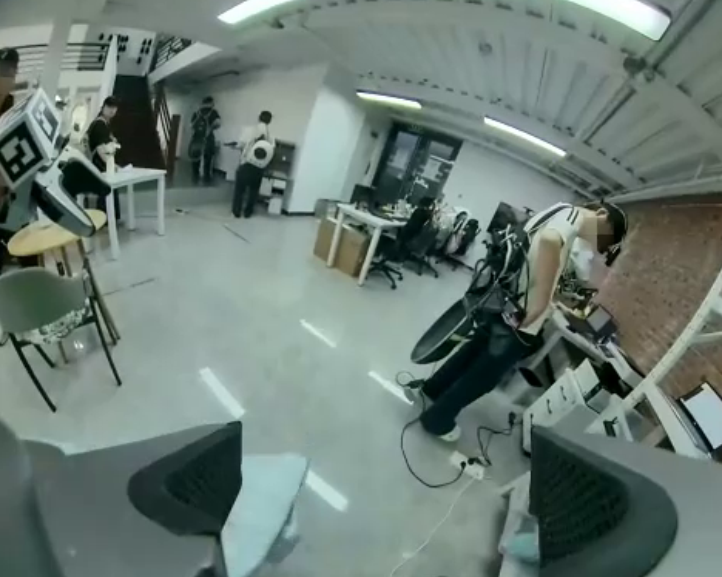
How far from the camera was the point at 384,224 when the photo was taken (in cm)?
243.8

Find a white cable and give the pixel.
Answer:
(420, 548)

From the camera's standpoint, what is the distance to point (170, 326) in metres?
1.418

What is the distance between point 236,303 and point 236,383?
821 millimetres

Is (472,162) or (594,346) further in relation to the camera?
(472,162)

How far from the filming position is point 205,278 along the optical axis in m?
2.020

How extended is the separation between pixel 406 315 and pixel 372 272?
954 mm

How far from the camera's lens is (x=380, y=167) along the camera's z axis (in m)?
5.871

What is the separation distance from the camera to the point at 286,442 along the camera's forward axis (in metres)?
1.014

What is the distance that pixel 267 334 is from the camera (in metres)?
1.651

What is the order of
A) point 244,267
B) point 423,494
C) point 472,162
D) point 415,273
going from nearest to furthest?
point 423,494 < point 244,267 < point 415,273 < point 472,162

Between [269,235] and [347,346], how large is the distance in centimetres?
233.3

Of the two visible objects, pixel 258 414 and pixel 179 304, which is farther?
pixel 179 304

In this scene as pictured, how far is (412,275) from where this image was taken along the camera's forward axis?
3.580 m

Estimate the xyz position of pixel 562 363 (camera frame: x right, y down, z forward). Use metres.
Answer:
(2.113, 0.733, 1.866)

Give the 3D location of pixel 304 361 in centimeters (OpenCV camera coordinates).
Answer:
(-39.2, 49.6, 152.9)

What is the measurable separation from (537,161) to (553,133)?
1.297 metres

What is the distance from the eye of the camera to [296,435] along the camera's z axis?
3.474 ft
